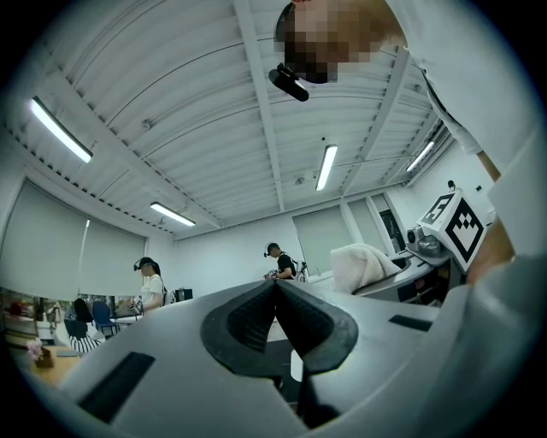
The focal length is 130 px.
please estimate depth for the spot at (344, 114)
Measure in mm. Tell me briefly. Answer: The spot at (344, 114) has a depth from the camera of 1560 mm.
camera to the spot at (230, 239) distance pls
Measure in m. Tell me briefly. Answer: The spot at (230, 239) lies at roughly 3.913 m from the camera.
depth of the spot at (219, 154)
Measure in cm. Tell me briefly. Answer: The spot at (219, 154) has a depth from the camera of 184.7 cm.
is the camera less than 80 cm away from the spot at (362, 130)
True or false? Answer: False
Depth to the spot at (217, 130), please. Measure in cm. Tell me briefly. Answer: From the viewpoint of this photo, the spot at (217, 130) is 148.0 cm away.
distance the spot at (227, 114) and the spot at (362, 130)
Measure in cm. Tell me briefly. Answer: Straight-line distance, the spot at (227, 114) to the spot at (362, 130): 233.5 cm.
